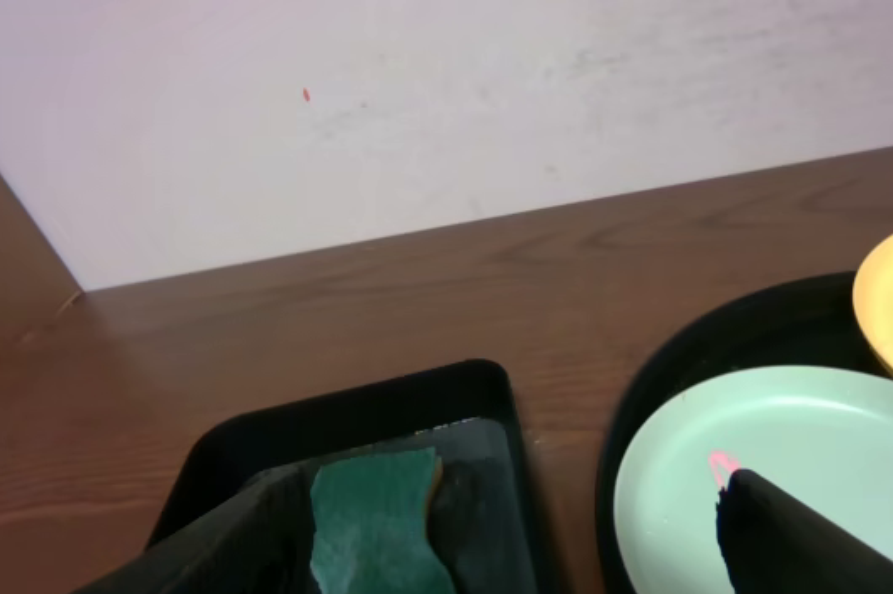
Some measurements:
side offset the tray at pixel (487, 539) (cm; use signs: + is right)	-1.4
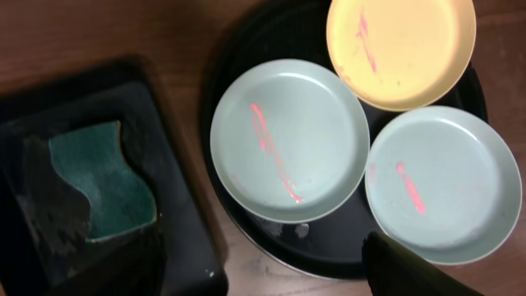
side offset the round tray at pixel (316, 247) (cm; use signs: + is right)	+6.2
